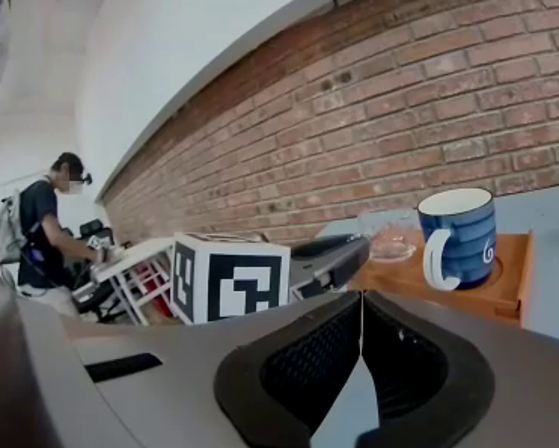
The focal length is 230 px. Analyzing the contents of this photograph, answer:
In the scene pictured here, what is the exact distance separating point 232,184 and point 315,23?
0.743m

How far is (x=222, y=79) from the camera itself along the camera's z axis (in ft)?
2.892

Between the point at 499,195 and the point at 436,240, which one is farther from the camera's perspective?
the point at 499,195

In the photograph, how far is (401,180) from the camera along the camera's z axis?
573mm

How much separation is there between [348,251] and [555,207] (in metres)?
0.482

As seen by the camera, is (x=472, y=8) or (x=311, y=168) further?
(x=311, y=168)

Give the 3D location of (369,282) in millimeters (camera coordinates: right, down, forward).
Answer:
(116, 83, 290)

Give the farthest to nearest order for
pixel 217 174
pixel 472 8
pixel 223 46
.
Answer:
1. pixel 217 174
2. pixel 223 46
3. pixel 472 8

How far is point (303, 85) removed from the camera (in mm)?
655

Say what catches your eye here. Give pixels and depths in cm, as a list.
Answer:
- tray (496, 288): 15.2 cm

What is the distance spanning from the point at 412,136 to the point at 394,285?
0.454 meters

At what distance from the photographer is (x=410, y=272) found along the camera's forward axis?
24.8 centimetres

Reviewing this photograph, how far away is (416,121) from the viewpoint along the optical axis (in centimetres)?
47.9

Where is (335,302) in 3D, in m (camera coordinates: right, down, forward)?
(0.023, 0.036, 0.101)

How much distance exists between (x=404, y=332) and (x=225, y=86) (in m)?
1.049

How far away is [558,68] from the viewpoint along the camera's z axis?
7.09 inches

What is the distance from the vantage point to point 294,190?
84.7 cm

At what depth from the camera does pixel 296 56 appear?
631 millimetres
